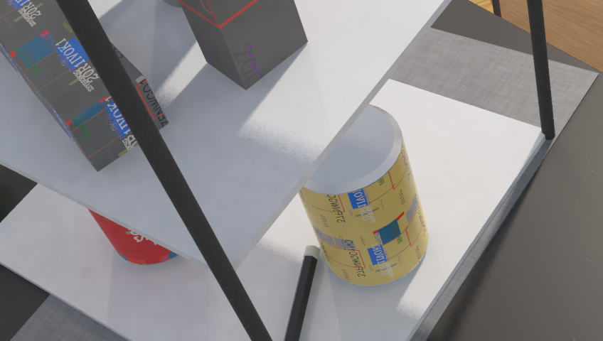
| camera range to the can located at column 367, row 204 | 60.5 centimetres |
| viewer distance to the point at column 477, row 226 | 68.4 centimetres |
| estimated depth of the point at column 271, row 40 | 52.4 centimetres |
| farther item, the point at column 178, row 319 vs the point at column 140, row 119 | the point at column 178, row 319 |
